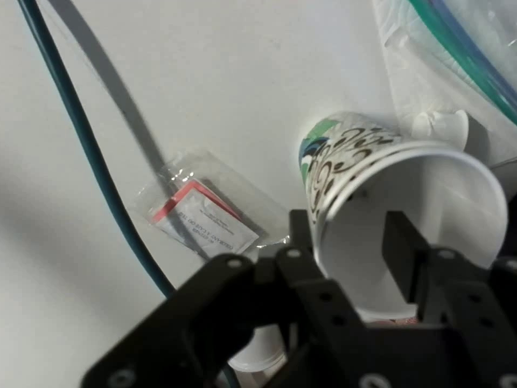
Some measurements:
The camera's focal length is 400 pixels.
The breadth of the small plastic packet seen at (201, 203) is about 2.7 in.
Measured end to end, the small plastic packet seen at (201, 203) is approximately 3.8 in.
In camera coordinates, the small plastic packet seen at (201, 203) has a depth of 11.1 in.
